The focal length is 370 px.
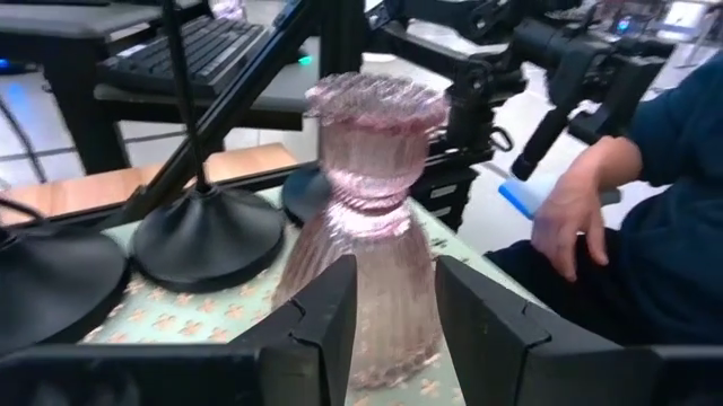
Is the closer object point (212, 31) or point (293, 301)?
point (293, 301)

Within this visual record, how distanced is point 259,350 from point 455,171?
1.688 feet

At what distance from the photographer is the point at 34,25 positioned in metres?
0.480

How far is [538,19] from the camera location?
0.416m

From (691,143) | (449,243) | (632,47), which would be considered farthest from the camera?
(691,143)

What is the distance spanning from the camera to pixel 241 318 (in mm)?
144

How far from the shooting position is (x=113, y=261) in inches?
5.79

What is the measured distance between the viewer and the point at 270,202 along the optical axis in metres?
0.192

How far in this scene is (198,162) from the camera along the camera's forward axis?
0.510 feet

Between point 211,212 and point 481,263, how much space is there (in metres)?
0.128

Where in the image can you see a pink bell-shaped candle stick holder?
[374, 215]

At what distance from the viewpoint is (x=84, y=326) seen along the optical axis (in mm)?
129

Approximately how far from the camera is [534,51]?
42.0 centimetres

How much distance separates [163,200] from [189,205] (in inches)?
7.76

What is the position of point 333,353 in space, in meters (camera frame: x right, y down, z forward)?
(-0.006, 0.028, 0.069)

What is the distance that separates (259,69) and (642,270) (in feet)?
1.782

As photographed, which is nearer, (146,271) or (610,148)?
(146,271)

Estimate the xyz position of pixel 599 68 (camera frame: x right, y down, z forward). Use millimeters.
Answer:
(220, -130, 339)
